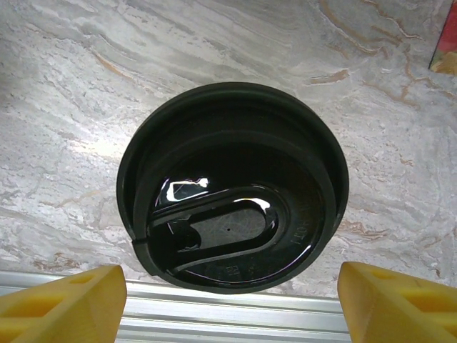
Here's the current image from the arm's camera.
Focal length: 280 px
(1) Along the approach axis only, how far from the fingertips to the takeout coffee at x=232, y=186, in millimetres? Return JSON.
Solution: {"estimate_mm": 10}
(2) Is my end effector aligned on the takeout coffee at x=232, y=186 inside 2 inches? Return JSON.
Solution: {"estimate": true}
